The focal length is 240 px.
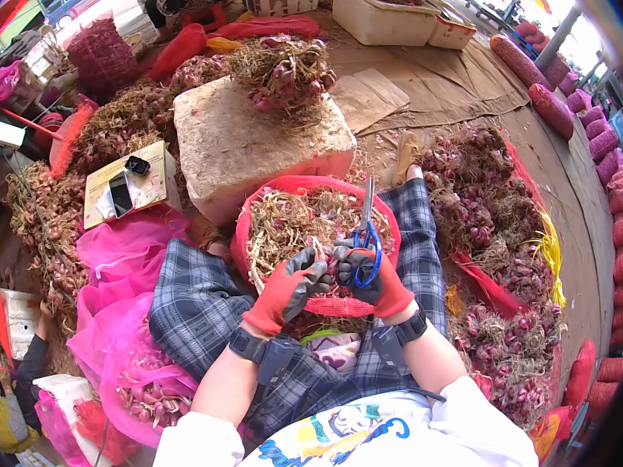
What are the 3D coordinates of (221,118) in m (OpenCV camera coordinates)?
(-0.235, -0.308, 0.551)

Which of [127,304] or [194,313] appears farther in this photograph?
[127,304]

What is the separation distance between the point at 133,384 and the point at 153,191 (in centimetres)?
56.0

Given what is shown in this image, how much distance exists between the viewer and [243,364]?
28.7 cm

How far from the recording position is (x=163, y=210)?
654 millimetres

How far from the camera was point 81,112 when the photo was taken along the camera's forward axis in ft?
1.975

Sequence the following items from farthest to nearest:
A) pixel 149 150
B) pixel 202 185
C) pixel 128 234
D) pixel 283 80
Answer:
pixel 149 150, pixel 128 234, pixel 202 185, pixel 283 80

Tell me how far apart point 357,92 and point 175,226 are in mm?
980

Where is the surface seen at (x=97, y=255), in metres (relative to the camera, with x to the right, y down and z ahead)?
(-0.635, 0.070, 0.498)

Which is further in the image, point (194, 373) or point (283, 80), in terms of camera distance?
point (283, 80)

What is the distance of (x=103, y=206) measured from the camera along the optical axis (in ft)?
1.877

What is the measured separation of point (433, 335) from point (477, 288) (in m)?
0.740

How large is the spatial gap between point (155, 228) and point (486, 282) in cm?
119.9

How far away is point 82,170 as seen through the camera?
0.632 m

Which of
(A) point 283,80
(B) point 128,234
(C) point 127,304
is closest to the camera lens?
(C) point 127,304

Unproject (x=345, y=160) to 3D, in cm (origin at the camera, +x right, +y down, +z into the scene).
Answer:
(9.3, -19.4, 61.3)

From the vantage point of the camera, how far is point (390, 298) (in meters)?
0.323

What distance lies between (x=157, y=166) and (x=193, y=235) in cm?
26.5

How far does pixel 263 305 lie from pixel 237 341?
6.4cm

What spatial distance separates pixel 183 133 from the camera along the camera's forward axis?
0.535 m

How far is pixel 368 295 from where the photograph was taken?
0.347m

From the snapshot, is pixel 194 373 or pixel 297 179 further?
pixel 297 179

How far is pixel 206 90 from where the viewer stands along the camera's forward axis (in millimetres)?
570
